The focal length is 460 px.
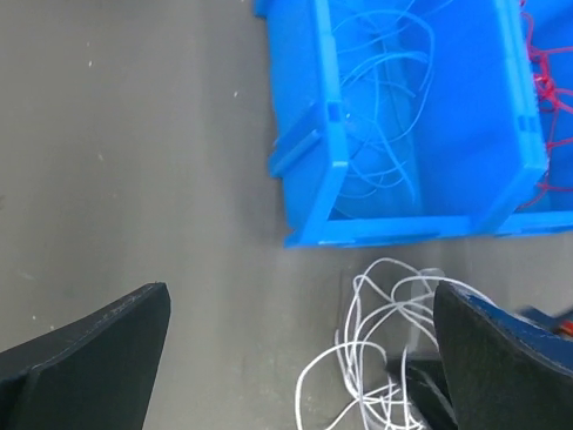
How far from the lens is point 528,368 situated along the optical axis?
0.083 metres

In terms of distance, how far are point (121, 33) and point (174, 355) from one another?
23.4 cm

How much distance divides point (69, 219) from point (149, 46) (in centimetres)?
14.1

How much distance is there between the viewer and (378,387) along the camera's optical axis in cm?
35.6

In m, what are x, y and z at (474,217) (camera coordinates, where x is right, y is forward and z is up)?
(0.141, 0.339, -0.002)

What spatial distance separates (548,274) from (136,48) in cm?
41.9

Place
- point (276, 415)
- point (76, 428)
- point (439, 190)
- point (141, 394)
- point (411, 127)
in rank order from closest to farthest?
1. point (76, 428)
2. point (141, 394)
3. point (276, 415)
4. point (439, 190)
5. point (411, 127)

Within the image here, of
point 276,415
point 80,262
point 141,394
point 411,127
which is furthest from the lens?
point 411,127

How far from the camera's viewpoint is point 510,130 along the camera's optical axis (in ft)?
1.012

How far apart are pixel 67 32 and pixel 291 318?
26.0 centimetres

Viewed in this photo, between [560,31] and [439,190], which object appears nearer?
[439,190]

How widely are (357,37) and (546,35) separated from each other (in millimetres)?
199

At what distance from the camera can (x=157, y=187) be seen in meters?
0.327

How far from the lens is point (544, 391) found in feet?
0.257

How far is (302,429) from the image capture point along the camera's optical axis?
1.077ft

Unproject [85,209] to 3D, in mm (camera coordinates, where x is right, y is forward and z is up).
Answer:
(-135, 308, 3)

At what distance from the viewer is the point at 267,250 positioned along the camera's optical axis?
346 millimetres

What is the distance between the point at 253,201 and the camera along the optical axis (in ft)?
1.146

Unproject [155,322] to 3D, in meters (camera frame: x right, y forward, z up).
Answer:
(-0.039, 0.137, -0.032)

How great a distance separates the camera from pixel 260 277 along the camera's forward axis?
34.1 cm

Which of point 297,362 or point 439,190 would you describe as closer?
point 297,362

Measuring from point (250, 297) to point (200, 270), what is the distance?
1.65 inches

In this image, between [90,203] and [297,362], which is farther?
[297,362]
